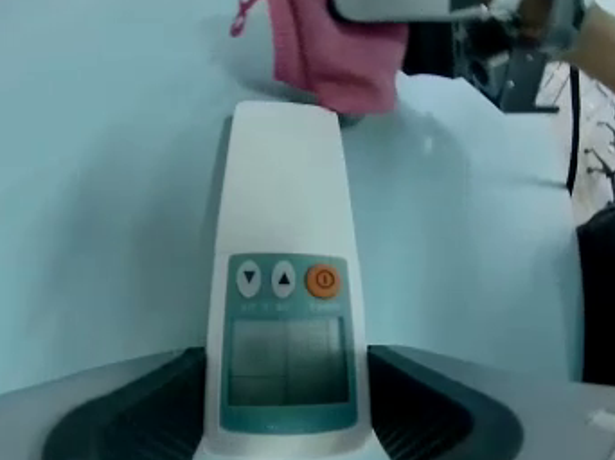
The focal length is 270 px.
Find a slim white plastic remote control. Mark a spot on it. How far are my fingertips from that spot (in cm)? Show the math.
Where the fingertips would meet: pixel (302, 343), depth ~ 11.0 cm
Slim white plastic remote control: pixel (285, 302), depth ~ 9.1 cm
Ahead = object depth - fingertip depth = 9.1 - 11.0 = -1.9 cm
Right of the fingertips ~ -0.8 cm
Down from the fingertips ~ -2.4 cm
Straight-line distance = sqrt(ahead**2 + right**2 + down**2) = sqrt((-1.9)**2 + (-0.8)**2 + (-2.4)**2) = 3.2 cm
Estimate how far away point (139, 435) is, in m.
0.048
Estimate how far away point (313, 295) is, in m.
0.093
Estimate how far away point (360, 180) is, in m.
0.151
